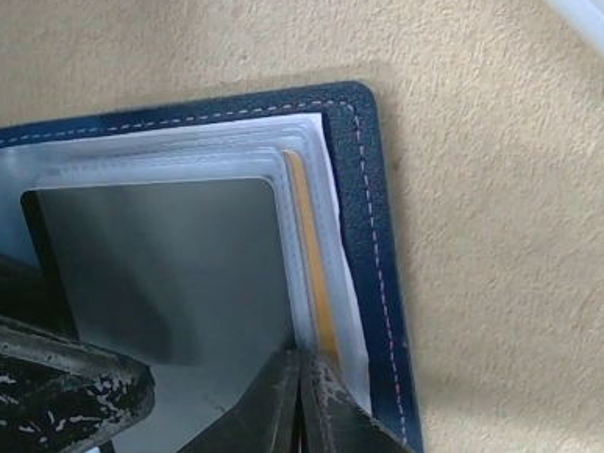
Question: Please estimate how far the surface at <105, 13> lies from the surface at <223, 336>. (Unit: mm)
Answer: 74

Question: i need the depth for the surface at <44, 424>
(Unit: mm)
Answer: 128

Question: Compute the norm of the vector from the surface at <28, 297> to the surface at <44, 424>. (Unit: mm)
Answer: 33

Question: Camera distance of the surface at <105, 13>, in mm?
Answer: 141

